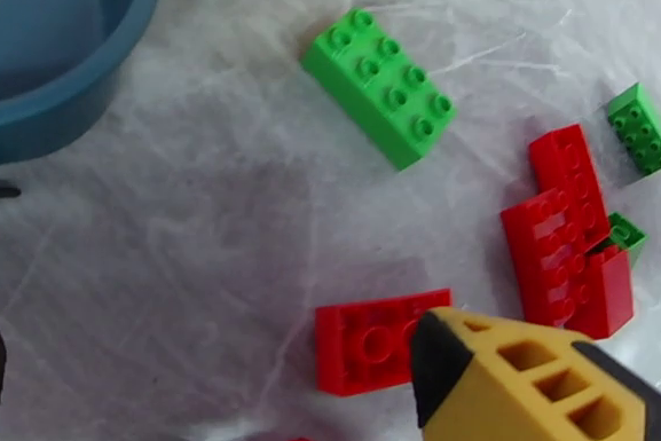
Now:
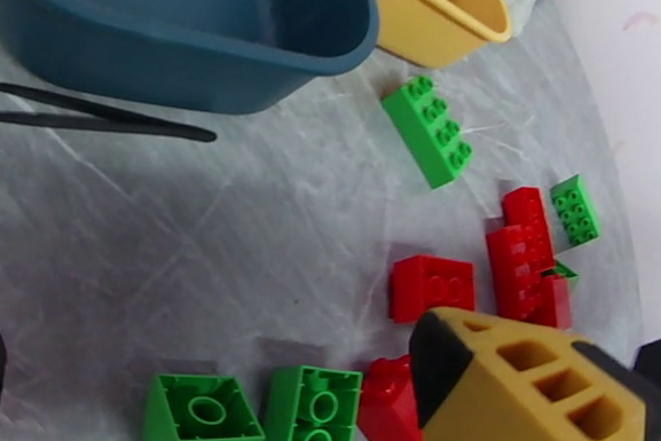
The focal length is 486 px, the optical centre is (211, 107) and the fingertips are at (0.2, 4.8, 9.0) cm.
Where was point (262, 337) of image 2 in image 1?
[110, 425]
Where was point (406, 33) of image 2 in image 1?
out of view
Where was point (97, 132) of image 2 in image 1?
out of view
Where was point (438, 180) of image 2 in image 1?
[404, 158]
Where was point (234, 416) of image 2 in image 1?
out of view
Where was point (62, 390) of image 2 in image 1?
out of view
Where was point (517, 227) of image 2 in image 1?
[541, 197]
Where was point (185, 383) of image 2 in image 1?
out of view
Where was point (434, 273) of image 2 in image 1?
[370, 323]
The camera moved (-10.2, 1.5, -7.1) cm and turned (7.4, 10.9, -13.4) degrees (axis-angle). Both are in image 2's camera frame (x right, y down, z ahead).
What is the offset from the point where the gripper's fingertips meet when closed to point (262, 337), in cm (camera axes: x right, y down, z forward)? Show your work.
Same point in image 1: (110, 425)
Lens distortion: too large to triangulate
Estimated depth: about 17.8 cm
Right of the camera: about 2.1 cm
Down from the camera: about 9.3 cm
From the fingertips = (right, down, depth) - fingertips = (2.1, 9.3, 17.8) - (0.2, 4.8, 9.0) = (1.9, 4.5, 8.8) cm
Is that point where the fingertips would close? no
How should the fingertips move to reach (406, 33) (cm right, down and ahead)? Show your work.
Same point in image 1: out of view, so can't triangulate
Estimated depth: about 27.4 cm
Right of the camera: about 11.8 cm
Down from the camera: about -4.5 cm
From the fingertips = (right, down, depth) - fingertips = (11.8, -4.5, 27.4) - (0.2, 4.8, 9.0) = (11.6, -9.3, 18.4) cm
Is that point where the fingertips would close? no
